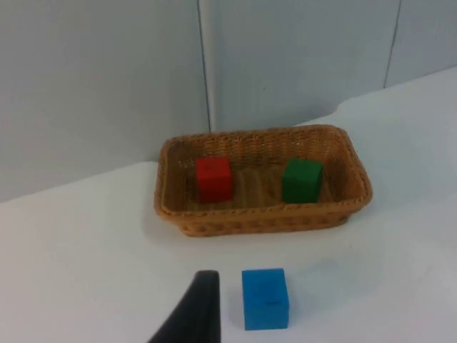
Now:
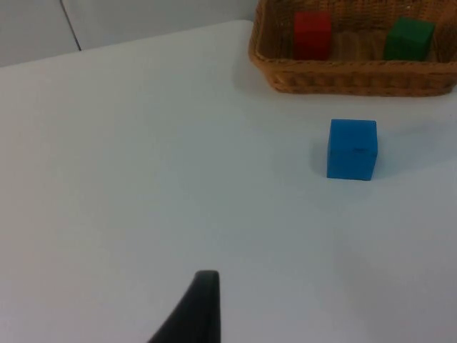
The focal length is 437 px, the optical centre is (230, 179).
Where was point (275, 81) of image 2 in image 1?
[184, 228]
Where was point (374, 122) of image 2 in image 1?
[282, 270]
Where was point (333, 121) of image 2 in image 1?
[243, 272]
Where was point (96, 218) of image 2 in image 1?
out of view
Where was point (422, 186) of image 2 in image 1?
[336, 327]
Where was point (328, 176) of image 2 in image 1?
[246, 328]
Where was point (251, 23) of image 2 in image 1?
[157, 164]
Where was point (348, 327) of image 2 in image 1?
out of view
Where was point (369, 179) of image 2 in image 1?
[286, 326]
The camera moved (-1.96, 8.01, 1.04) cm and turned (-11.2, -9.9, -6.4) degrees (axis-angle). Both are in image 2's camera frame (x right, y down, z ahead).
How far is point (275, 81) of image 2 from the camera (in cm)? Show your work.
In image 1: (184, 228)
Lens distortion: small
Without the rotation = (184, 228) rotated by (11.2, 9.9, 6.4) degrees = (259, 141)
Disparity in y = 141 - 81 = 60 px
Pixels from centre = 141 - 179 = -38 px
Depth = (focal length * move down - pixels from centre * move ahead) / disparity = (437 * 8.01 - (-38) * 1.04) / 60 = (3500.37 - (-39.52)) / 60 = 3539.89 / 60 = 59.0 cm
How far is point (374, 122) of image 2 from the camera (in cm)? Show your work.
In image 1: (282, 270)
Lens distortion: small
Without the rotation = (282, 270) rotated by (11.2, 9.9, 6.4) degrees = (353, 194)
Disparity in y = 194 - 122 = 72 px
Pixels from centre = 194 - 179 = 15 px
Depth = (focal length * move down - pixels from centre * move ahead) / disparity = (437 * 8.01 - 15 * 1.04) / 72 = (3500.37 - 15.6) / 72 = 3484.77 / 72 = 48.4 cm
